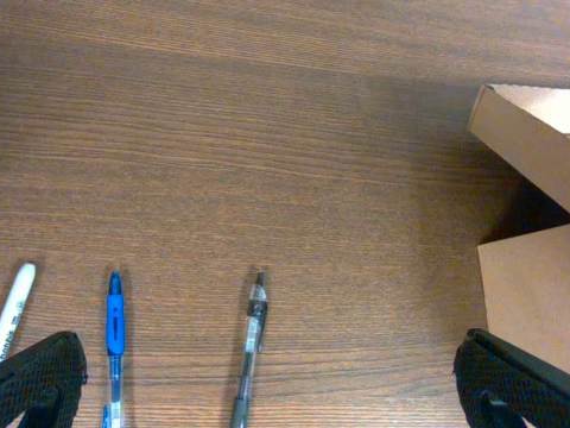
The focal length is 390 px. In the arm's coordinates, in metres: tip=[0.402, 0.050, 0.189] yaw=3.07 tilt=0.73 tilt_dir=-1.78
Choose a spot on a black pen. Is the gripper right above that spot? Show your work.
Black pen: at (258, 297)
Where the gripper would land: (241, 329)
Error right in the picture ≈ 0.011 m
Error up in the picture ≈ 0.023 m
Picture right, in the arm's axes = (cos(yaw), sin(yaw)) = (cos(3.07), sin(3.07)) = (-0.997, 0.072)
Picture up, in the arm's axes = (-sin(yaw), cos(yaw)) = (-0.072, -0.997)
Move = error right × picture right + error up × picture up = 0.011 × (-0.997, 0.072) + 0.023 × (-0.072, -0.997) = (-0.013, -0.022) m
New position = tip + move = (0.402, 0.050) + (-0.013, -0.022) = (0.389, 0.028) m
Length of the move = √((-0.013)² + (-0.022)²) = 0.026 m
Lined up (within 0.02 m)? 0.026 ≥ 0.02, so no
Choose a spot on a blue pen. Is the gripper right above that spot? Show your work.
Blue pen: at (115, 303)
Where the gripper would land: (241, 329)
Error right in the picture ≈ -0.088 m
Error up in the picture ≈ 0.016 m
Picture right, in the arm's axes = (cos(yaw), sin(yaw)) = (cos(3.07), sin(3.07)) = (-0.997, 0.072)
Picture up, in the arm's axes = (-sin(yaw), cos(yaw)) = (-0.072, -0.997)
Move = error right × picture right + error up × picture up = -0.088 × (-0.997, 0.072) + 0.016 × (-0.072, -0.997) = (0.087, -0.022) m
New position = tip + move = (0.402, 0.050) + (0.087, -0.022) = (0.489, 0.028) m
Length of the move = √(0.087² + (-0.022)²) = 0.090 m
Lined up (within 0.02 m)? 0.090 ≥ 0.02, so no
